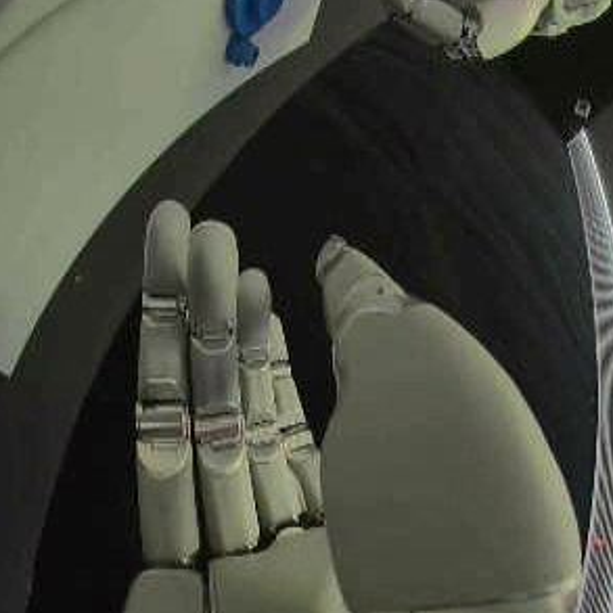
[request] Depth-wise, which is further back, the spot at pixel [572, 358] or the spot at pixel [172, 88]?
[reply] spot at pixel [572, 358]
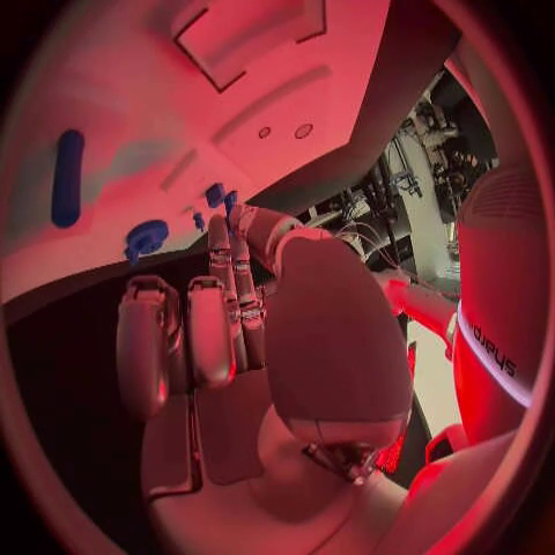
[request] Depth-wise, which is further back, the spot at pixel [193, 135] or the spot at pixel [142, 213]?
[reply] spot at pixel [142, 213]
